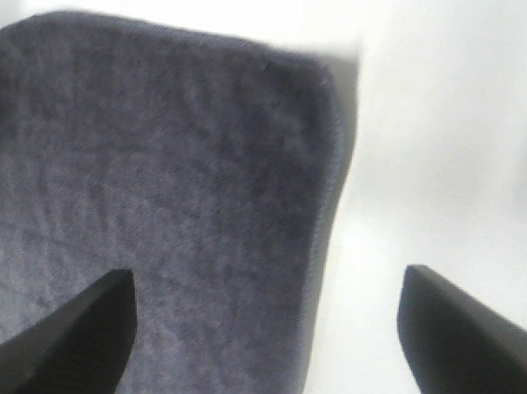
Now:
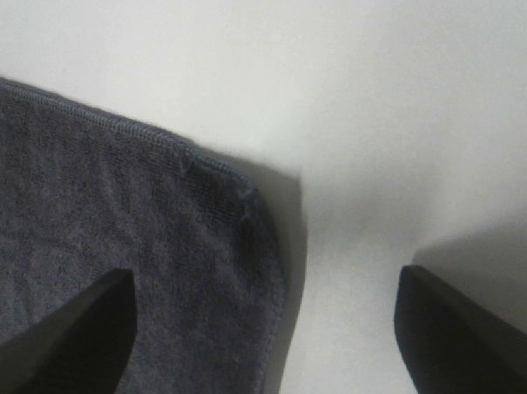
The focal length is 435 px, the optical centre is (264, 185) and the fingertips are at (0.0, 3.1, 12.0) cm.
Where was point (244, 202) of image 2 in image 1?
[313, 83]
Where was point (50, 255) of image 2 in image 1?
[128, 160]
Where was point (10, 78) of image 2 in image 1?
[97, 11]
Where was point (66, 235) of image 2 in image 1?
[147, 140]
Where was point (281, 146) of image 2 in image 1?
[345, 35]
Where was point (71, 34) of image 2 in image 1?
out of view
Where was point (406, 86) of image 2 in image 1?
out of view
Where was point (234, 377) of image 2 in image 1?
[297, 224]
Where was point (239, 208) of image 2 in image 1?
[309, 89]
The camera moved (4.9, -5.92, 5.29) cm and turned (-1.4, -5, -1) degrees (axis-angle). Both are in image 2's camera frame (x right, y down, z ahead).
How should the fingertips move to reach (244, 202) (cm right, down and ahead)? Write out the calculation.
In image 1: (313, 83)
Lens distortion: small
Corrected for the turn = (313, 83) rotated by (1.4, 5, 1) degrees = (354, 71)
Disparity in y = 71 - 202 = -131 px
Pixels from centre = 71 - 185 = -114 px
Depth = (focal length * move down - pixels from centre * move ahead) / disparity = (435 * (-5.92) - (-114) * 5.29) / (-131) = (-2575.2 - (-603.06)) / (-131) = -1972.14 / (-131) = 15.1 cm
Right of the camera = (x - centre x) * depth / focal length = (244 - 264) * 15.1 / 435 = -0.7 cm
Down from the camera = (y - centre y) * depth / focal length = (202 - 185) * 15.1 / 435 = 0.6 cm
Offset = (right, down, depth) - fingertips = (-0.7, 0.6, 15.1) - (0.0, 3.1, 12.0) = (-0.7, -2.5, 3.1) cm
Between the fingers? no
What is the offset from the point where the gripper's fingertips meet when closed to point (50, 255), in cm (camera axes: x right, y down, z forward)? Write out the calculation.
In image 1: (128, 160)
Lens distortion: small
Corrected for the turn = (128, 160) rotated by (1.4, 5, 1) degrees = (169, 148)
Disparity in x = 169 - 50 = 119 px
Pixels from centre = 169 - 264 = -95 px
Depth = (focal length * move right - pixels from centre * move ahead) / disparity = (435 * 4.9 - (-95) * 5.29) / 119 = (2131.5 - (-502.55)) / 119 = 2634.05 / 119 = 22.1 cm
Right of the camera = (x - centre x) * depth / focal length = (50 - 264) * 22.1 / 435 = -10.9 cm
Down from the camera = (y - centre y) * depth / focal length = (255 - 185) * 22.1 / 435 = 3.6 cm
Offset = (right, down, depth) - fingertips = (-10.9, 3.6, 22.1) - (0.0, 3.1, 12.0) = (-10.9, 0.5, 10.1) cm
Between the fingers? no
